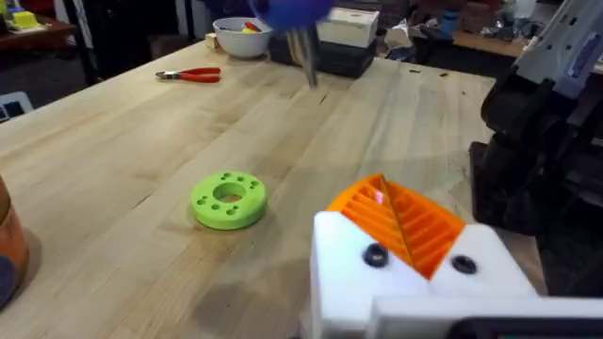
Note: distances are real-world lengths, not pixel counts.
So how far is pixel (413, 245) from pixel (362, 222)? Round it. ~0.02 m
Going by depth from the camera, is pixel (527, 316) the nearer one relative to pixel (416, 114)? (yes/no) Yes
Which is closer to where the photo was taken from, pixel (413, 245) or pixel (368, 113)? Pixel (413, 245)
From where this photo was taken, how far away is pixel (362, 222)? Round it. ~0.13 m
